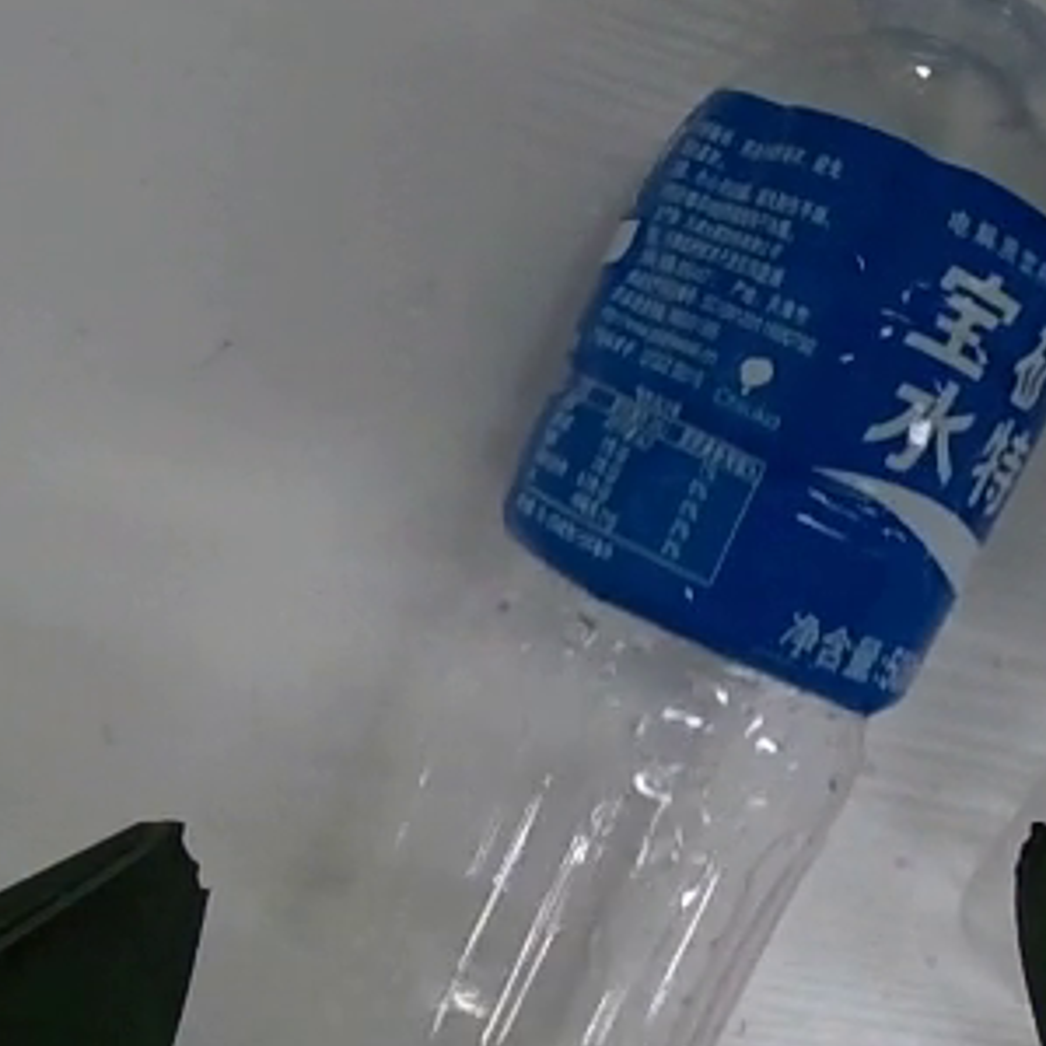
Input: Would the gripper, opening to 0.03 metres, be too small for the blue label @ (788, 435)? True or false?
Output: True.
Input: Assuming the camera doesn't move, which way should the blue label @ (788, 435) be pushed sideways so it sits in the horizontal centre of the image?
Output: left
